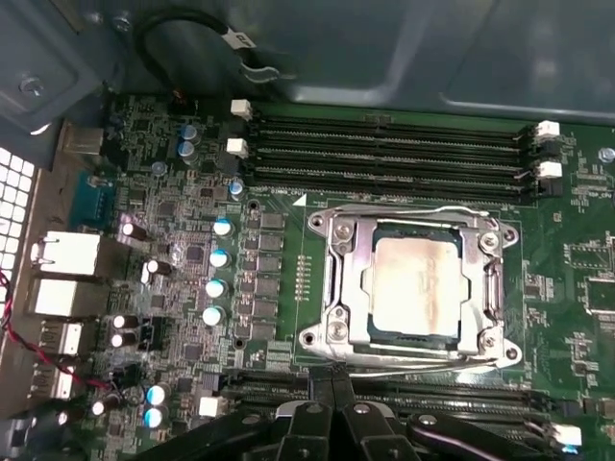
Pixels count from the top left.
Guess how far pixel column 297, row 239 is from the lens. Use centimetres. 18.5cm.
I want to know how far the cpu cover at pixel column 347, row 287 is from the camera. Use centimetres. 17.5cm.
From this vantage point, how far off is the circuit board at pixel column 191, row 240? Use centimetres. 18.5cm.
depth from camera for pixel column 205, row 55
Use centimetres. 16.8cm.
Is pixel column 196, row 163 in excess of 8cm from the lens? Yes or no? Yes.
